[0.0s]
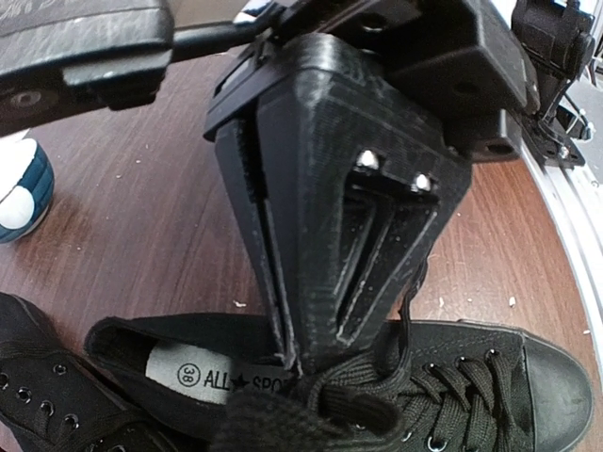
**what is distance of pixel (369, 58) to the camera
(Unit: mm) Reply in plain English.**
Roughly 61 millimetres from the viewpoint.

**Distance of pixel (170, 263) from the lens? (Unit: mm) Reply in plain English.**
About 212 millimetres.

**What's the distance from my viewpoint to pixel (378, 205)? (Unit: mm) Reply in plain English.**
99 millimetres or so.

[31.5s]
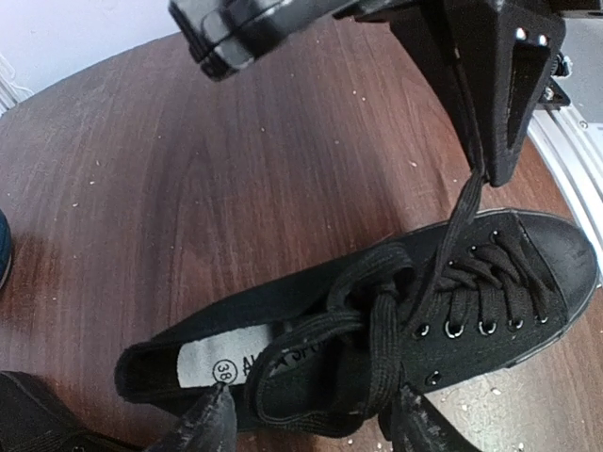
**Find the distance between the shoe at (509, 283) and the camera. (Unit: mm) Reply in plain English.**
That's 122 millimetres.

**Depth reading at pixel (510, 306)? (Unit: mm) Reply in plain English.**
116 millimetres or so.

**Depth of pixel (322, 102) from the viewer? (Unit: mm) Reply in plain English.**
It's about 249 millimetres away.

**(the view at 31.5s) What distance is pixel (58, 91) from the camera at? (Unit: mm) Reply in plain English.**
About 332 millimetres from the camera.

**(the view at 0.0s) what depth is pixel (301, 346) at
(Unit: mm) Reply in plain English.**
Pixel (301, 346) sits about 78 millimetres away.

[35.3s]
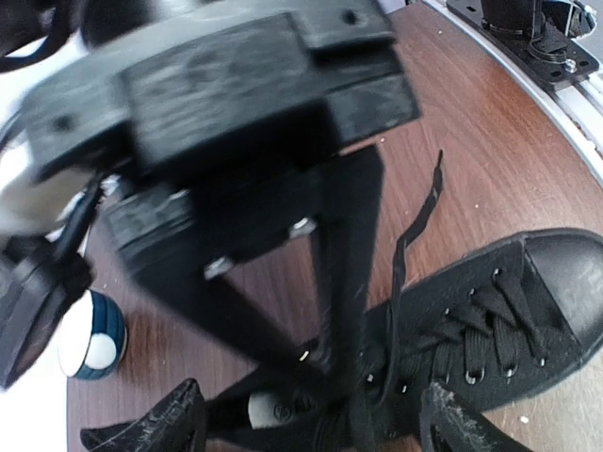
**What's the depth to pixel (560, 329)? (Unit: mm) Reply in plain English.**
The camera is 108 millimetres from pixel (560, 329).

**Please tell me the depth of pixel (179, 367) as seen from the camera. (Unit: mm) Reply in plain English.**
Around 270 millimetres.

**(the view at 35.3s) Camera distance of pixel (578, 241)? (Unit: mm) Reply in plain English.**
Maybe 122 millimetres.

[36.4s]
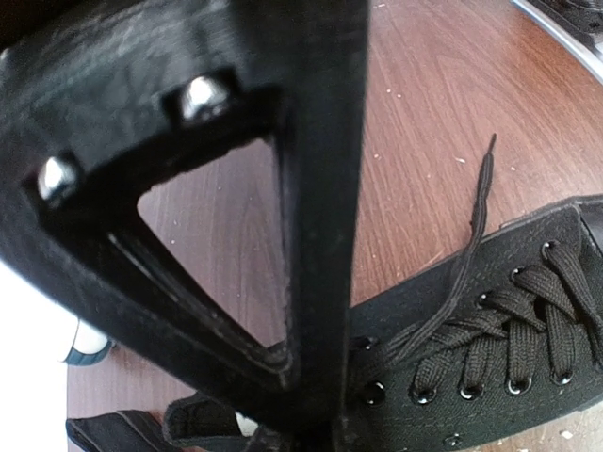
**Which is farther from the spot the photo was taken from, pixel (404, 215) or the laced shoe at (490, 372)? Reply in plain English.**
Pixel (404, 215), by depth.

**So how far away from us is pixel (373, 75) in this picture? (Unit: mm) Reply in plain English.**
The camera is 240 millimetres from pixel (373, 75).

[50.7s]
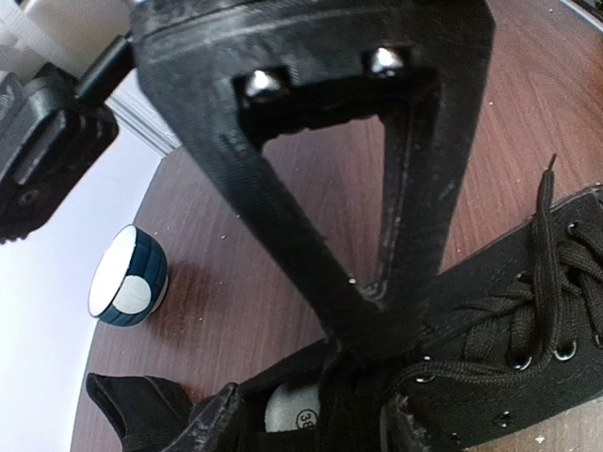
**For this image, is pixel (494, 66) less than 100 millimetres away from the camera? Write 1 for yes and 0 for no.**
0

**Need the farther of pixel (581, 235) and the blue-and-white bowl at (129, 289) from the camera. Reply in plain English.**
The blue-and-white bowl at (129, 289) is farther.

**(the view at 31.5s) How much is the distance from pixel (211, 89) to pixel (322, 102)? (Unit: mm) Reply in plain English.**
I get 112 millimetres.

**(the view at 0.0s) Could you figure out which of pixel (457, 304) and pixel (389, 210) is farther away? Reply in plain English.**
Pixel (457, 304) is further away.

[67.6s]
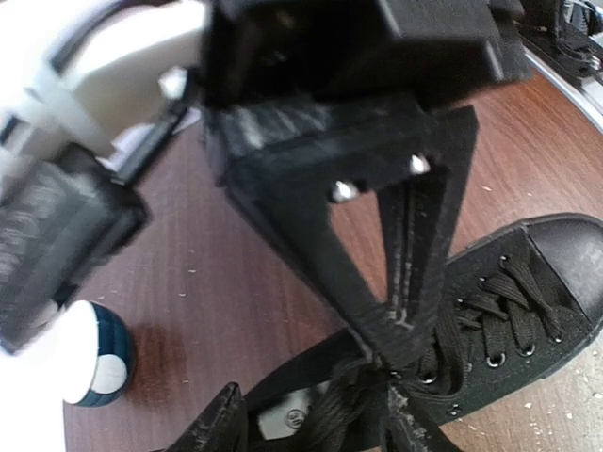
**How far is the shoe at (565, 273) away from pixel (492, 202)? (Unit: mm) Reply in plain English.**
Close to 86 millimetres.

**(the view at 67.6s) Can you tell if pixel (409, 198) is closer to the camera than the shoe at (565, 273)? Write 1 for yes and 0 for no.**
1

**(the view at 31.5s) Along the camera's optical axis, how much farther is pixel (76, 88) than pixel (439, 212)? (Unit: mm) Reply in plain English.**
Pixel (76, 88) sits 127 millimetres further back.

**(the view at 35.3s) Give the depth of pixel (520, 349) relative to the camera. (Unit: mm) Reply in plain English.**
Estimated at 113 millimetres.

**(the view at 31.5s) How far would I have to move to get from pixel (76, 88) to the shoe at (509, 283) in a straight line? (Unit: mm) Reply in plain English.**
Best guess: 509 millimetres.

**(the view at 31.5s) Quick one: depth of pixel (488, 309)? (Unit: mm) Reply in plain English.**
Somewhere near 115 millimetres.

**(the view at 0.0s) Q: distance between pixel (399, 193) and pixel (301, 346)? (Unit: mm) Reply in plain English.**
Looks like 49 millimetres.

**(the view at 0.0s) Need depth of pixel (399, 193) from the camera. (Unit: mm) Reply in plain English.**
The camera is 86 millimetres from pixel (399, 193).

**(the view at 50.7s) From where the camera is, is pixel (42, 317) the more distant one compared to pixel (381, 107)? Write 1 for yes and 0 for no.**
1

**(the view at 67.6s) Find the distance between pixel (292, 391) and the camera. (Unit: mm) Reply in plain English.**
Roughly 147 millimetres from the viewpoint.

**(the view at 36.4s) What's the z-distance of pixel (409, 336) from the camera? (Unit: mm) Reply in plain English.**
The camera is 101 millimetres from pixel (409, 336).

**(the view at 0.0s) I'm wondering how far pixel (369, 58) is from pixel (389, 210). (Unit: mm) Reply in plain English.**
Around 48 millimetres.

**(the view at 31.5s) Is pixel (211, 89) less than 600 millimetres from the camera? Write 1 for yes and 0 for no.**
1

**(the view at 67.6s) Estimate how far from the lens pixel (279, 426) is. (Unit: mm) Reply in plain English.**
Approximately 145 millimetres.

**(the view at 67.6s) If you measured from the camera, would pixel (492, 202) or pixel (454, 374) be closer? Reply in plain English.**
Pixel (454, 374) is nearer.

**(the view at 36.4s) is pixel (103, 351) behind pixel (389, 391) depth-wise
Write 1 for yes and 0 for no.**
1

